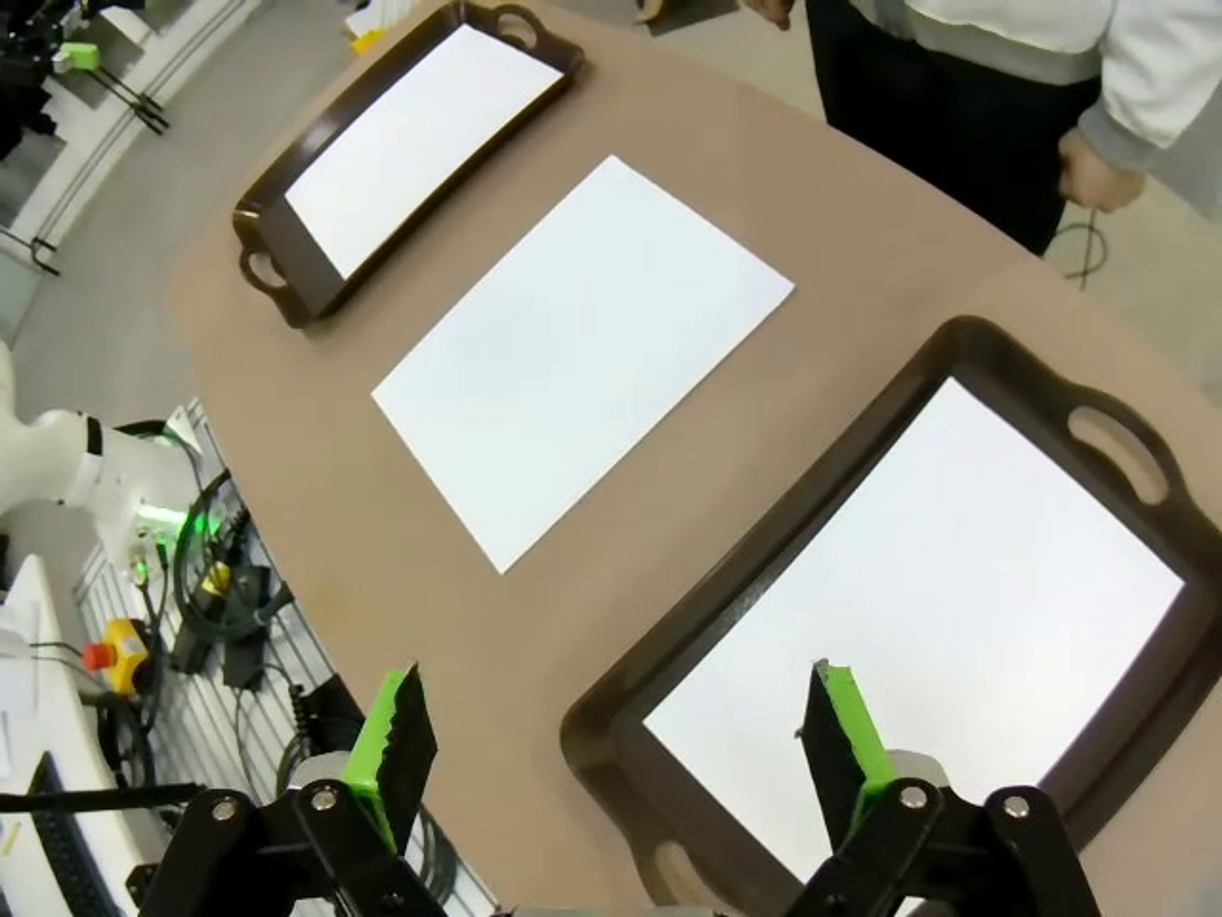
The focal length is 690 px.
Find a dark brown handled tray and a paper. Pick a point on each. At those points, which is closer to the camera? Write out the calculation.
Dark brown handled tray: pixel (281, 262), depth ≈ 66.6 cm
Paper: pixel (625, 295), depth ≈ 51.4 cm
Depths: 51.4 < 66.6
Closer to the camera: paper
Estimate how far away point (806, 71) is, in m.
1.58
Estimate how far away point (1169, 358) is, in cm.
110.3
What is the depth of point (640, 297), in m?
0.51
